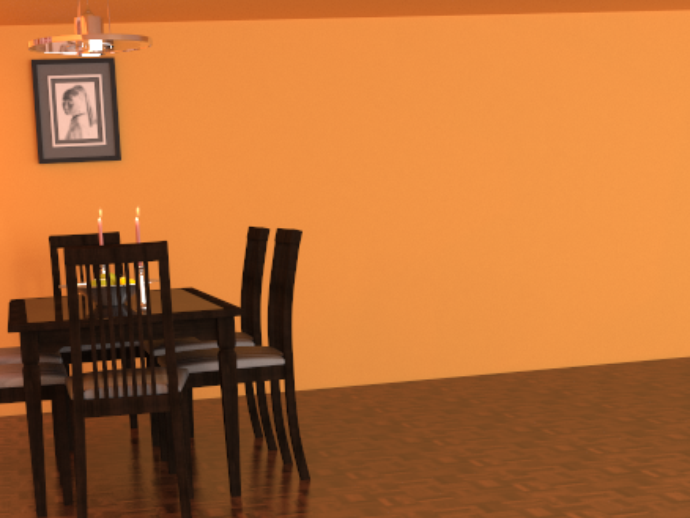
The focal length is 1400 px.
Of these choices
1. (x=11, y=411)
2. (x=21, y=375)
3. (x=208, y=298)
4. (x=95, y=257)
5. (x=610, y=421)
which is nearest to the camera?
(x=95, y=257)

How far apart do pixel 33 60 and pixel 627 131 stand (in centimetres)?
284

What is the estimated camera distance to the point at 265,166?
21.1ft

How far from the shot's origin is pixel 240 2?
19.1ft

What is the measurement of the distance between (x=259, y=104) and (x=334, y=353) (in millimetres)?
1206

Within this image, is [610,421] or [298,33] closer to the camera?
[610,421]

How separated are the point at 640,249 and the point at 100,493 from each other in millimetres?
3435

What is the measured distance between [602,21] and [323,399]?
2.31 metres

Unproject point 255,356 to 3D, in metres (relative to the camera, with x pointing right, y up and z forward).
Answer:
(-0.28, -0.31, 4.40)

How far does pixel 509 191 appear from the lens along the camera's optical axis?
22.1 ft

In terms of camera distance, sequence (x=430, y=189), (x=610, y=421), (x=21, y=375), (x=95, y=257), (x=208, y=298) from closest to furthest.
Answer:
(x=95, y=257) < (x=21, y=375) < (x=208, y=298) < (x=610, y=421) < (x=430, y=189)

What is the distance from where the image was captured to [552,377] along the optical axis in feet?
21.3

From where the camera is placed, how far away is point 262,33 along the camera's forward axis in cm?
642

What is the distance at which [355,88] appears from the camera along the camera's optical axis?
653 cm

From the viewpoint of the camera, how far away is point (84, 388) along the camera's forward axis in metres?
3.87

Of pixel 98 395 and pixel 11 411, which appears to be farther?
pixel 11 411

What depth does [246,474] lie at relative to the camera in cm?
457

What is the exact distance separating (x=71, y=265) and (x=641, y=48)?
154 inches

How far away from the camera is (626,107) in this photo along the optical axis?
6844 millimetres

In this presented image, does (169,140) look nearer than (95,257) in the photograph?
No

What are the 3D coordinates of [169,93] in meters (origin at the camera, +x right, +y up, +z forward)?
(-0.79, 0.74, 6.33)

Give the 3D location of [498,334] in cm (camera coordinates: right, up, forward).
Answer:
(74, -37, 673)

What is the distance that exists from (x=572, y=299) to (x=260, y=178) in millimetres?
1646
